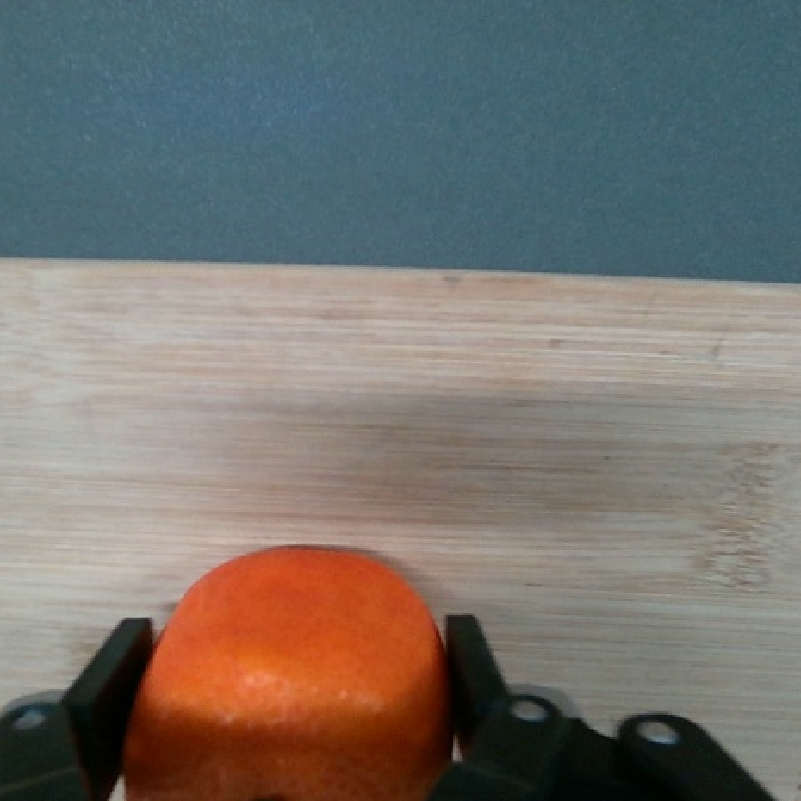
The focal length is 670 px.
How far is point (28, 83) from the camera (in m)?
0.152
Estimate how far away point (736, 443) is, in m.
0.150
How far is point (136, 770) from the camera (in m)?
0.121
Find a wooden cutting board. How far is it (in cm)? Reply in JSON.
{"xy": [626, 469], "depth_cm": 15.3}
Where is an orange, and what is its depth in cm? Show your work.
Position in the image: (293, 698)
Edge pixels: (142, 686), (447, 686)
Apparent size = 447 − 142 = 305 px
Actual size ≈ 5.9 cm
Depth = focal length × actual size ÷ apparent size = 670 × 5.9 ÷ 305 = 13.0 cm
